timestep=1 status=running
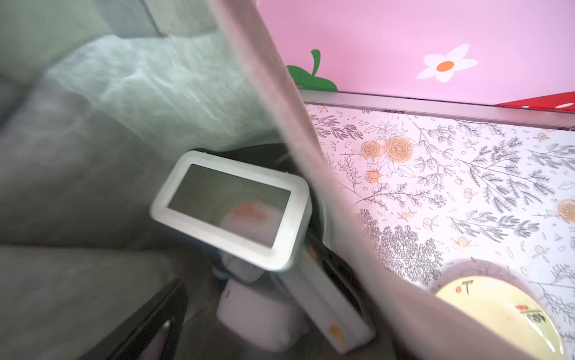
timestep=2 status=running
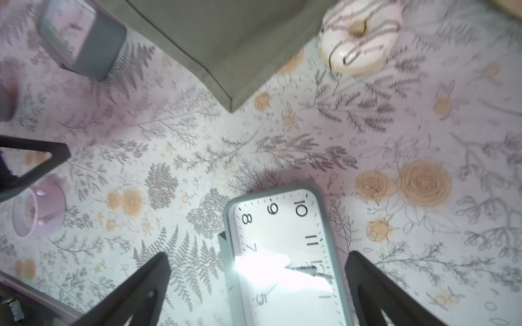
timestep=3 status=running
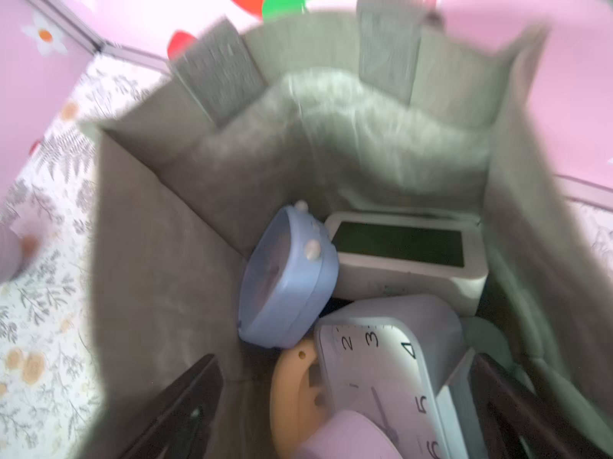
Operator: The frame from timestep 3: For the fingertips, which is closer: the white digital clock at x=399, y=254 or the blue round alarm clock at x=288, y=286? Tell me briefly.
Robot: Nearer: the blue round alarm clock
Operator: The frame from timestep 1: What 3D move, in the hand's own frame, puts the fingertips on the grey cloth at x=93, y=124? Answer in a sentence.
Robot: It's 124 millimetres to the left, 58 millimetres up and 66 millimetres forward.
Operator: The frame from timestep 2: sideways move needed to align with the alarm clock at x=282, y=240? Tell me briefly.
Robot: Just about 22 millimetres to the right.
